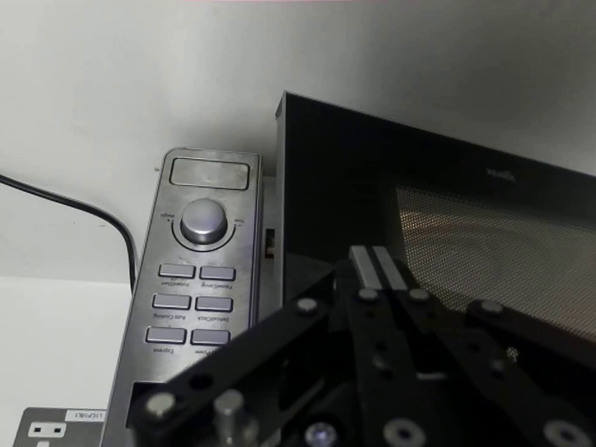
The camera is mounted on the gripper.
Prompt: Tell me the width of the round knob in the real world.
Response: Somewhere near 0.032 m.

